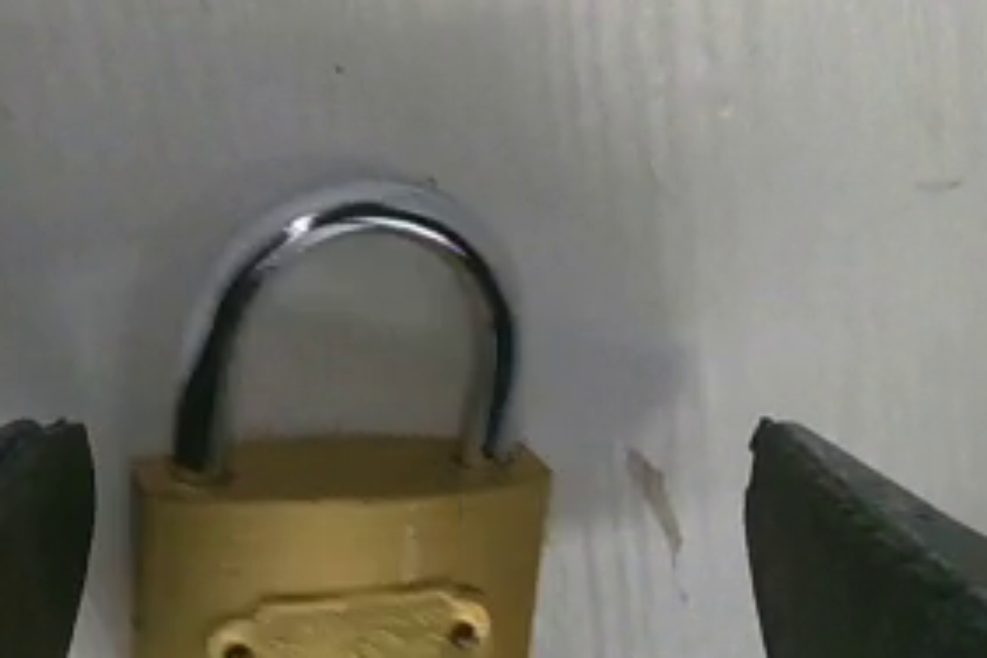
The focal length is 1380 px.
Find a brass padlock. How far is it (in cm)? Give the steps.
Position in the image: (334, 642)
Edges: (137, 493), (542, 510)
Span in the image = sqrt((542 - 137)**2 + (510 - 493)**2) = 405 px
Actual span ~ 4.5 cm
Distance = focal length * actual span / span in the image = 1380 * 4.5 / 405 = 15.3 cm
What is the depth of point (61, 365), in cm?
15.6
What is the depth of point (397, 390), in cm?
16.1
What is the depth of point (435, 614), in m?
0.150
